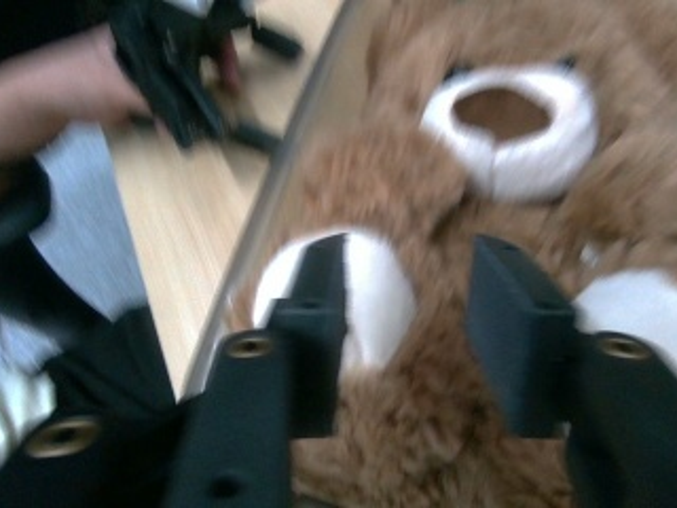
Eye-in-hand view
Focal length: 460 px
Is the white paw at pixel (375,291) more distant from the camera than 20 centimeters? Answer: No.
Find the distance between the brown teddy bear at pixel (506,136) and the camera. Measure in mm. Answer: 157 millimeters.
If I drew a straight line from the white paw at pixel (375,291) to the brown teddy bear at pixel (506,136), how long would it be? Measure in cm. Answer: 7.6 centimeters.
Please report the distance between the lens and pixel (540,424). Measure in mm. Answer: 77 millimeters.
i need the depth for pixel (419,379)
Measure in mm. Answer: 126 millimeters.
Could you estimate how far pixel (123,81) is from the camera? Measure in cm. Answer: 32.2 centimeters.
